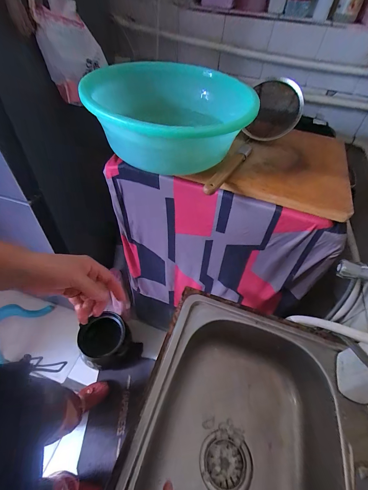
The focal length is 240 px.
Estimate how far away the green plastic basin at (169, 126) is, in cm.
49.5
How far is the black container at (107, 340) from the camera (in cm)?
104.3
